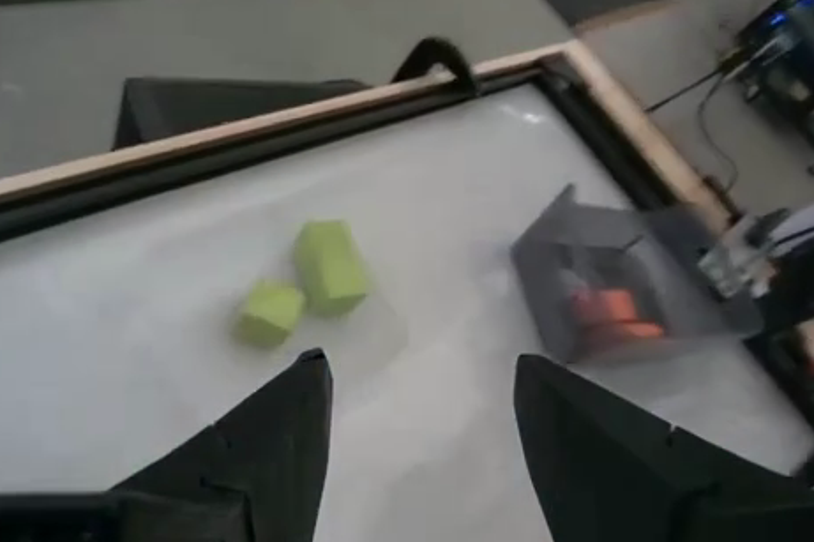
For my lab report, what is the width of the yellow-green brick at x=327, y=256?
4.5 cm
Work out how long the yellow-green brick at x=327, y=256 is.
6.6 cm
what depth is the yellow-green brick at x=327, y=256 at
38.8 cm
